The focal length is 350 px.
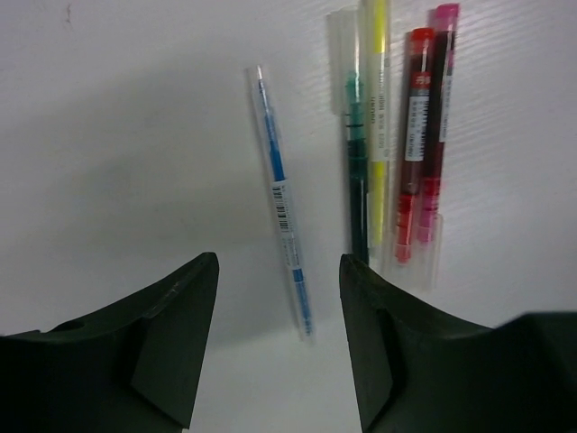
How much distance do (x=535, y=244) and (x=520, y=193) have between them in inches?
1.30

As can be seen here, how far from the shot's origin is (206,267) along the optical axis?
13.3 cm

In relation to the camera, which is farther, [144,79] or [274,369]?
[274,369]

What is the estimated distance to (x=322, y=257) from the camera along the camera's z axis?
0.192m

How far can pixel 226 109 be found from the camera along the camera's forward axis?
0.165 m

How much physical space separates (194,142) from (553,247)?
20.1cm

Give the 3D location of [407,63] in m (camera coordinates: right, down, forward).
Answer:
(0.054, -0.072, 0.160)

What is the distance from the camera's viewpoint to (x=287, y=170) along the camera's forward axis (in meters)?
0.176

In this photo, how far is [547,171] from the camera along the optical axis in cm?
17.9

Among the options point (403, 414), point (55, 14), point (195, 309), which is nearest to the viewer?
point (403, 414)

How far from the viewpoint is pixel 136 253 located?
0.188m

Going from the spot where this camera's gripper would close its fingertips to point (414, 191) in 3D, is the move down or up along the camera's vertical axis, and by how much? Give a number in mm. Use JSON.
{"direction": "up", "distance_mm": 31}

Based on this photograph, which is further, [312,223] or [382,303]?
[312,223]

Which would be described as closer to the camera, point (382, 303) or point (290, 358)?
point (382, 303)

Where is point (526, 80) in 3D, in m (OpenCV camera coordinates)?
(0.112, -0.066, 0.165)

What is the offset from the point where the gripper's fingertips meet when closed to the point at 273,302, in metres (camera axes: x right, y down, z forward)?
(-0.004, 0.030, 0.050)

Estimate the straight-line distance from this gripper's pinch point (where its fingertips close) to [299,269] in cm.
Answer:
4.6

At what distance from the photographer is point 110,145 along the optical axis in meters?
0.169

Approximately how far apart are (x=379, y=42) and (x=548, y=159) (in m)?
0.106

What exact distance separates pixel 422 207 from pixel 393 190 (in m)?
0.017

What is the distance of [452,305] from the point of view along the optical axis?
0.204 meters

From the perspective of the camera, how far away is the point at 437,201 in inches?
7.02

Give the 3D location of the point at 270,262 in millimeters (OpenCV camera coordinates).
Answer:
(-11, 23, 192)

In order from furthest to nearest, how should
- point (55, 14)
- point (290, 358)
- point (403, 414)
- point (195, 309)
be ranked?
1. point (290, 358)
2. point (55, 14)
3. point (195, 309)
4. point (403, 414)

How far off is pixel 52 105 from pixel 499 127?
0.702 feet

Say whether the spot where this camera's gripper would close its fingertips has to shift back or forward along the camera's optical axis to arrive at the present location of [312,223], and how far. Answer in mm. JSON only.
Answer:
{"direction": "forward", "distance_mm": 36}

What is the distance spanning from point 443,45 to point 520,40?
3.8 centimetres
